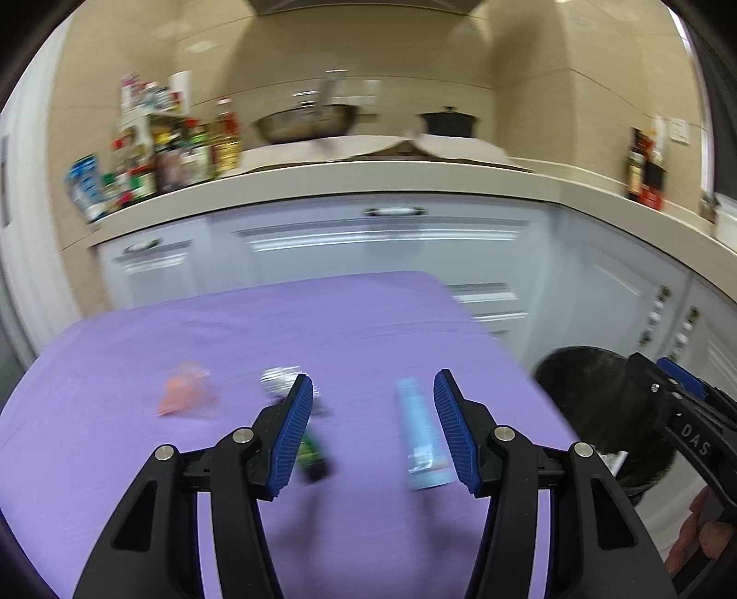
Estimate how far from the lens the surface at <282, 128> is.
59.4 cm
Please tell me the depth of the surface at <411, 260> as seen from the camera.
60.4 cm
Need the farther of the surface at <481, 391> and the surface at <234, 324> from the camera.
the surface at <234, 324>
Depth to the surface at <260, 84>, please.
75.7 cm
Where along the depth axis is the surface at <179, 409>, counting from the camera?
19.1 cm
